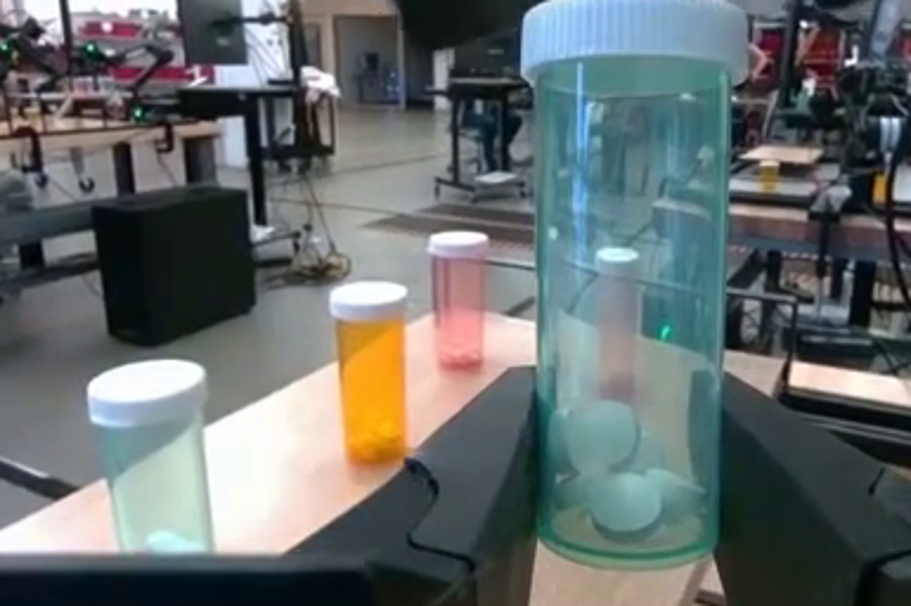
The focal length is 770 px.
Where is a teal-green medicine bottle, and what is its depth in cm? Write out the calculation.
Position in the image: (632, 55)
Opposite edges: (538, 279), (722, 279)
Apparent size = 722 - 538 = 184 px
Actual size ≈ 2.2 cm
Distance = focal length × actual size / apparent size = 770 × 2.2 / 184 = 9.2 cm
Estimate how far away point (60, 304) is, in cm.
360.3
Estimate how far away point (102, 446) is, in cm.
18.7
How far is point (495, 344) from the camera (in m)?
0.391
